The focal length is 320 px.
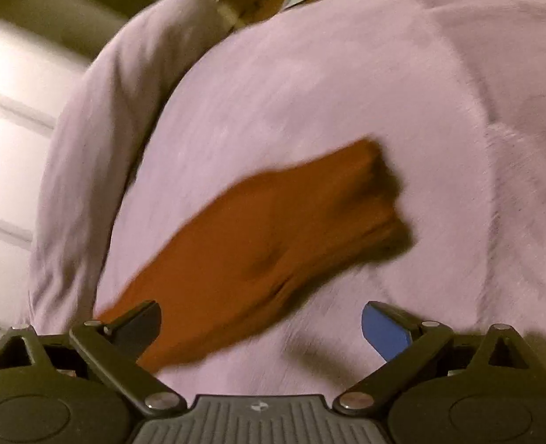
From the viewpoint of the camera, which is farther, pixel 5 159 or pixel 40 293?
pixel 5 159

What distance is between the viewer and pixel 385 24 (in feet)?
0.692

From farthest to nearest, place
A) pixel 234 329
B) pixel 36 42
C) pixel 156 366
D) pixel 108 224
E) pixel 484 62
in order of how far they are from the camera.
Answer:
pixel 36 42, pixel 108 224, pixel 156 366, pixel 234 329, pixel 484 62

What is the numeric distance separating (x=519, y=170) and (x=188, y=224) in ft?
0.808

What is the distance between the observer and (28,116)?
170.2cm

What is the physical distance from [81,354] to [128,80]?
0.590 metres

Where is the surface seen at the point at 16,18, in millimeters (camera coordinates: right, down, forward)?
(-2679, -2175, 2155)

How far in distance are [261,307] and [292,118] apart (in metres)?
0.148

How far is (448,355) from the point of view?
78mm

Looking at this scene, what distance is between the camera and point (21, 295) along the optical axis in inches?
75.66

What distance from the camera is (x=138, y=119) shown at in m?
0.562

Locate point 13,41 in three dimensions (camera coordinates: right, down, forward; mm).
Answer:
(-1781, -1266, 1477)

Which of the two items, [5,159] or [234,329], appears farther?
[5,159]

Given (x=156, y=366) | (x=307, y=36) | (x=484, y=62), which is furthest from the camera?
(x=307, y=36)

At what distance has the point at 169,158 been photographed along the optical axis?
0.439 metres

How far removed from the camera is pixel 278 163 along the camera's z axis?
0.242 metres

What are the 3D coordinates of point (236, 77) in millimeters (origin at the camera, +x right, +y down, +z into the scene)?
(-41, -169, 356)

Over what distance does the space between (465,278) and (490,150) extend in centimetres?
6.1

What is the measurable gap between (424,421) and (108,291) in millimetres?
557

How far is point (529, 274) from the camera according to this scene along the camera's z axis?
98mm

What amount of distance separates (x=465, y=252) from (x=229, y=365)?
0.152m

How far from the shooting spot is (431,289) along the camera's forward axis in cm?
13.1
